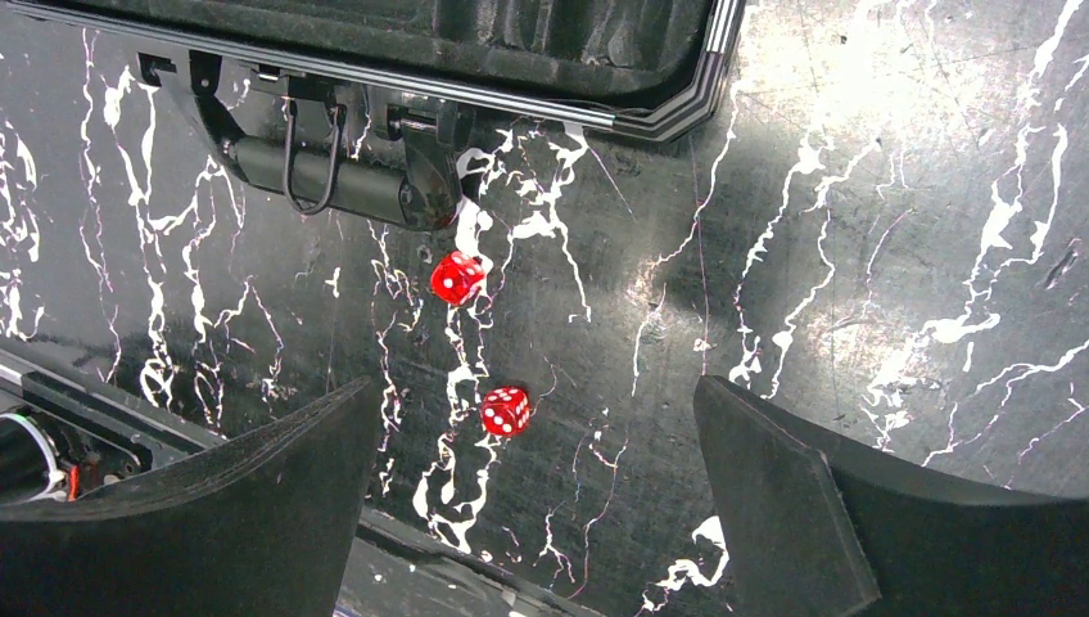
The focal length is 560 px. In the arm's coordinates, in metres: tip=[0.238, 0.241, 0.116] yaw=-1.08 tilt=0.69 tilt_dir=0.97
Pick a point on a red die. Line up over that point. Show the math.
Red die: pixel (459, 273)
Going straight down, the gripper lands at: (607, 295)
Offset right in the image ≈ -0.062 m
Offset up in the image ≈ 0.009 m
Image right, in the arm's axes = (cos(yaw), sin(yaw)) = (cos(-1.08), sin(-1.08)) = (0.471, -0.882)
Image up, in the arm's axes = (-sin(yaw), cos(yaw)) = (0.882, 0.471)
Move = offset right × image right + offset up × image up = -0.062 × (0.471, -0.882) + 0.009 × (0.882, 0.471) = (-0.021, 0.059) m
New position = tip + move = (0.238, 0.241) + (-0.021, 0.059) = (0.217, 0.300) m
Length of the move = √((-0.021)² + 0.059²) = 0.063 m
Lined up to begin with (within 0.02 m)? 0.063 ≥ 0.02, so no
